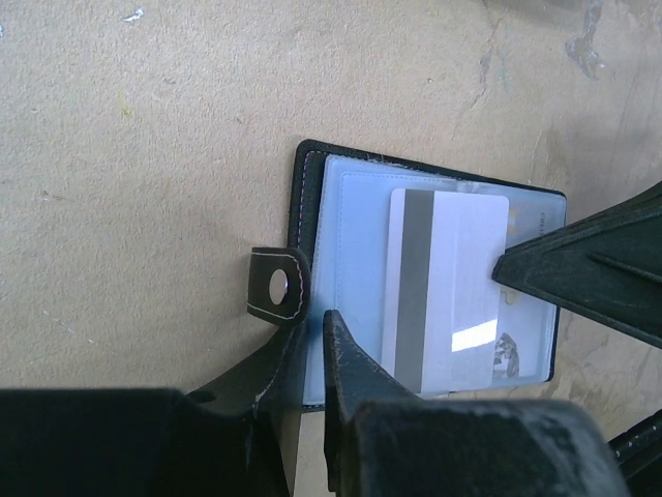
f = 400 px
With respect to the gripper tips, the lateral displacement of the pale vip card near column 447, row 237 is 5.5 cm to the right.
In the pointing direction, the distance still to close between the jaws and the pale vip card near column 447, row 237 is 3.7 cm.
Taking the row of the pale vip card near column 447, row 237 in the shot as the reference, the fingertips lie below it.
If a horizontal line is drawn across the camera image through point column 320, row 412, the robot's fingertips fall above it.
